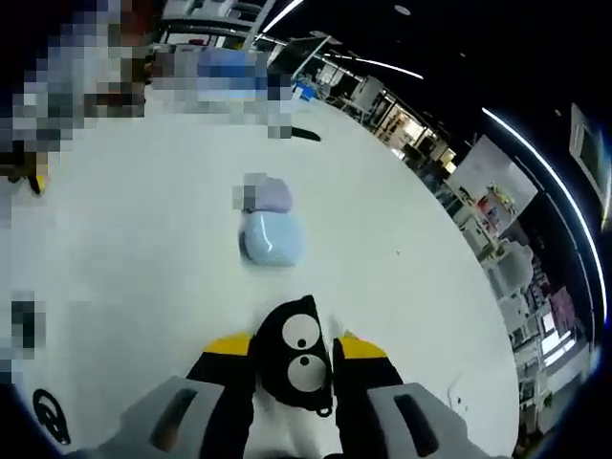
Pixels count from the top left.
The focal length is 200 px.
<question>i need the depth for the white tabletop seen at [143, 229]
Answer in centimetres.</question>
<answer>12.9 centimetres</answer>
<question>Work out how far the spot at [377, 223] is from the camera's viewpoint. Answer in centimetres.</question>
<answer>29.3 centimetres</answer>
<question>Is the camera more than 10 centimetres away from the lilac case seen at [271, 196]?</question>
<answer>yes</answer>
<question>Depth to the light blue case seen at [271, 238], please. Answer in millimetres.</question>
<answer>155 millimetres</answer>
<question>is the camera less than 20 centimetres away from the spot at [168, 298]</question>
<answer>yes</answer>
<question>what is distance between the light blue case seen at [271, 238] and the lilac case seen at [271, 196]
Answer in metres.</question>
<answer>0.054 metres</answer>
